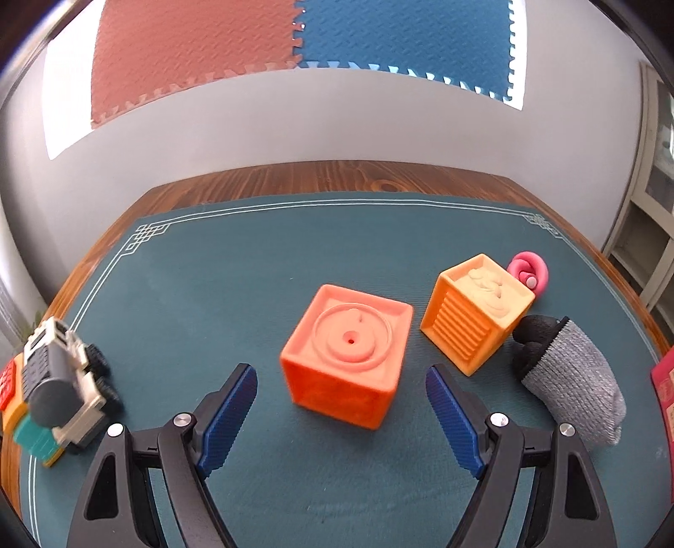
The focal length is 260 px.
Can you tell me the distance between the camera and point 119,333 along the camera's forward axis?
0.580 feet

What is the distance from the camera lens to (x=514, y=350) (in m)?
0.175

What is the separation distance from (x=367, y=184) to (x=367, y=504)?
445mm

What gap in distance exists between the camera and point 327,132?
0.503m

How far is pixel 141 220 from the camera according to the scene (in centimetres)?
34.4

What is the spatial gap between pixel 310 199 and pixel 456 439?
35.9cm

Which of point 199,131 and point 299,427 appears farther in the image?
point 199,131

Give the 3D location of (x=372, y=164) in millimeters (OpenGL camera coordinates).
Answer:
(72, 295, -528)

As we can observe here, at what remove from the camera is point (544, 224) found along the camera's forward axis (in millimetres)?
367

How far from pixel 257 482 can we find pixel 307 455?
0.110ft

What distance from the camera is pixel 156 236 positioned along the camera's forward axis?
0.300 meters

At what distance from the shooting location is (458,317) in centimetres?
15.4

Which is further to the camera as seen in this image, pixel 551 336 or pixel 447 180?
pixel 447 180

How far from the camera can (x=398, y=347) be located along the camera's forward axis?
0.118m

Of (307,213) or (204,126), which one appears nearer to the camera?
(307,213)

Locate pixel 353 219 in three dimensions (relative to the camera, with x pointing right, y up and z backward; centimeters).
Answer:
(1.7, 9.6, -31.7)

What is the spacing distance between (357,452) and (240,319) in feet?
0.435

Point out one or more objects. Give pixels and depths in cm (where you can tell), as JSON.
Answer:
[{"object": "lighter orange cube", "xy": [476, 314], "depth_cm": 14.0}, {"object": "rolled grey sock", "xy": [569, 380]}, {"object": "pink knotted tube", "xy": [529, 276], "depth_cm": 19.9}, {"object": "red-orange cube", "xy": [348, 361], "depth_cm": 11.4}]
